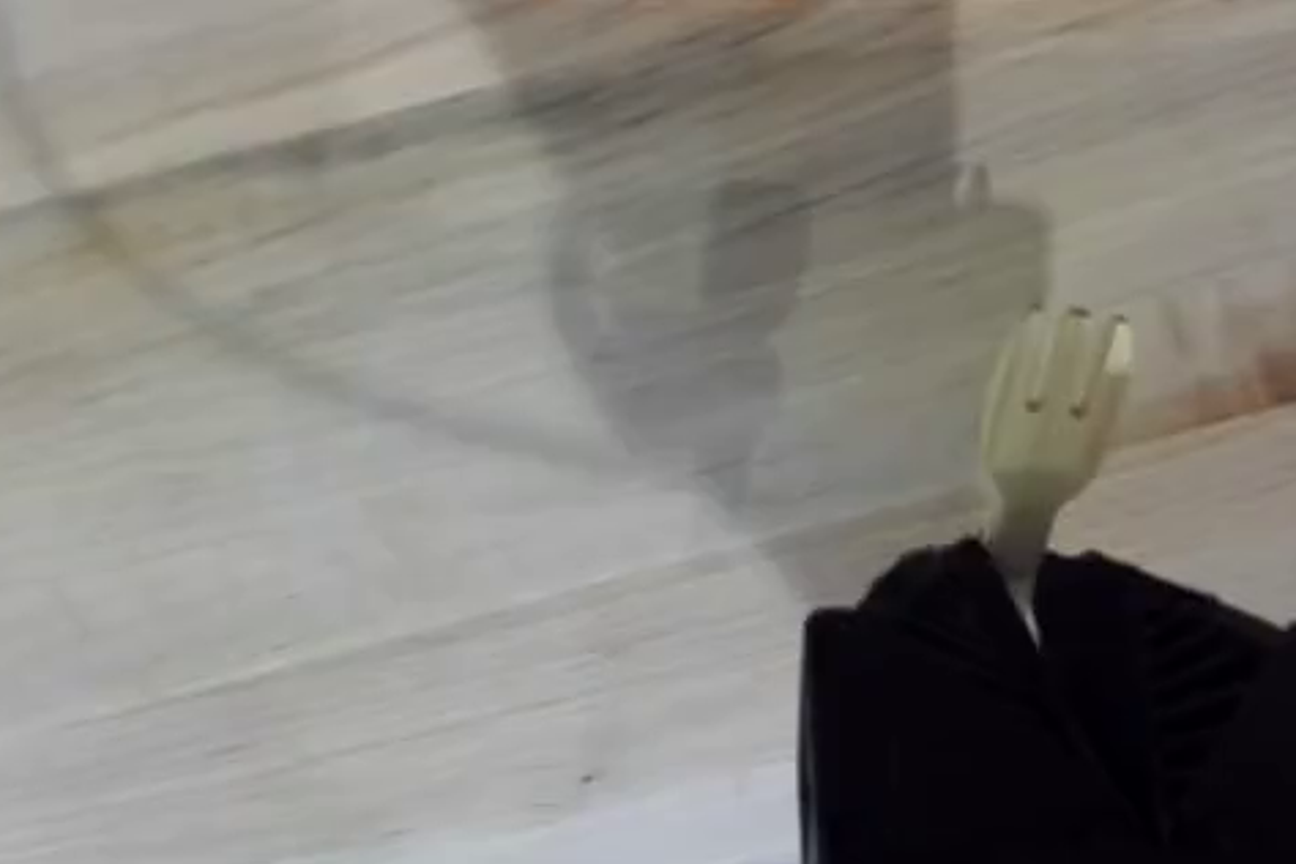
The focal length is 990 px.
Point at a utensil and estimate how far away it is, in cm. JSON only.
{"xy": [1054, 411], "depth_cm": 18.9}
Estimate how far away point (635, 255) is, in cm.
24.6
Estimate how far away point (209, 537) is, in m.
0.270
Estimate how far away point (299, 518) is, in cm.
27.1
